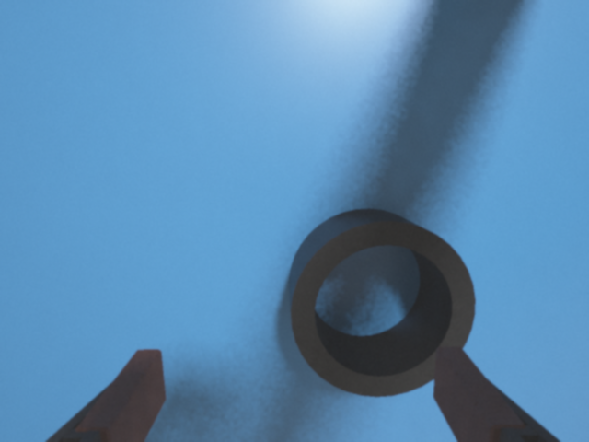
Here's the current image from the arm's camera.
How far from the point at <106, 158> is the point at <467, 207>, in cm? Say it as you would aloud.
twenty-three centimetres
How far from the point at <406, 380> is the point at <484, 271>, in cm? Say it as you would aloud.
ten centimetres
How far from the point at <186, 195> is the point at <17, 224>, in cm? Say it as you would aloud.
eleven centimetres
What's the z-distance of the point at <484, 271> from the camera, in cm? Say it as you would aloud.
twenty-five centimetres
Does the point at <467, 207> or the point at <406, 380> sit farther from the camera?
the point at <467, 207>
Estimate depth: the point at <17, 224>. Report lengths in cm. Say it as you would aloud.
twenty-three centimetres
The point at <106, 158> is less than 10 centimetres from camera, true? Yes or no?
no
